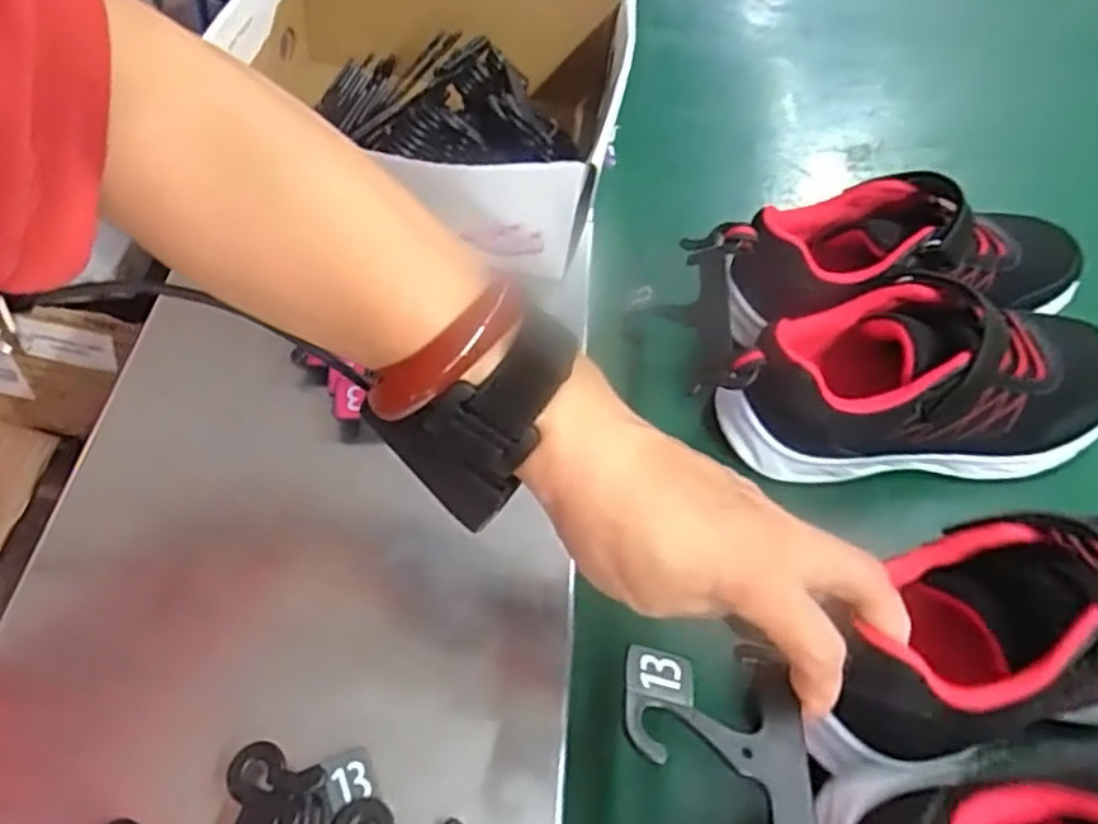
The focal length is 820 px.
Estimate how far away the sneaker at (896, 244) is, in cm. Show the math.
Opposite edges: (725, 280), (1079, 244)
Real span across the view ≈ 20.4 cm
Apparent span = sqrt((1079 - 725)^2 + (280 - 244)^2) = 356 px
Distance = focal length * real span / apparent span = 820 * 20.4 / 356 = 47.0 cm
